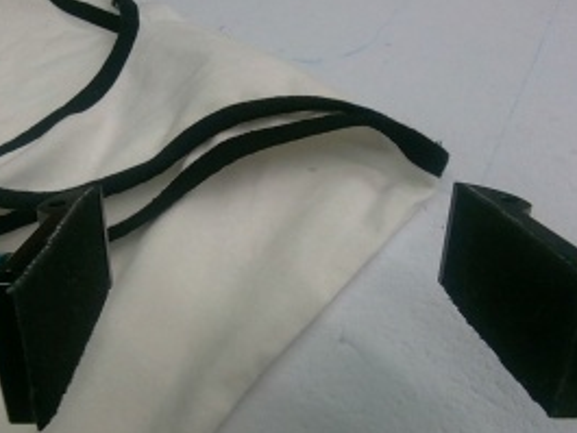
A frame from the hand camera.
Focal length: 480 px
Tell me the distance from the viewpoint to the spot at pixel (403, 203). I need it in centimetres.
16.7
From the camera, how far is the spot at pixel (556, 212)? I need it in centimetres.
16.7
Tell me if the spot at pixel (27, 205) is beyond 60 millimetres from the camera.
Yes
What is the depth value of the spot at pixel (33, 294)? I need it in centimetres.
6.3
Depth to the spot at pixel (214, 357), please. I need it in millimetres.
122
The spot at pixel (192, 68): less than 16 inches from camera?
Yes
